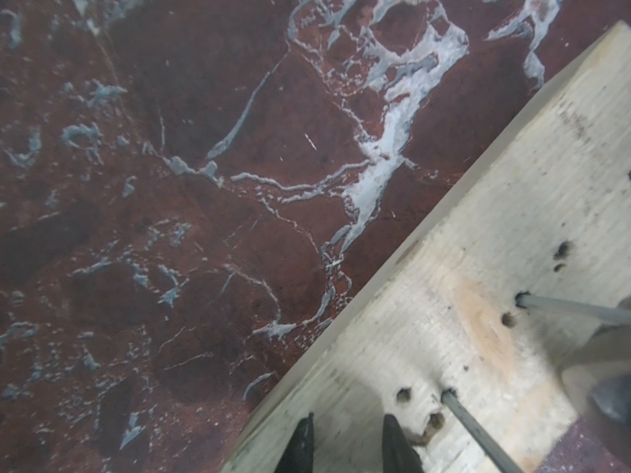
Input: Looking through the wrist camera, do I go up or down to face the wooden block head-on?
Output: up
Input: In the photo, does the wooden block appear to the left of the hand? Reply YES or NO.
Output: NO
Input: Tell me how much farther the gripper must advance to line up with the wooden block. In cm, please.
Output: ~4.1cm
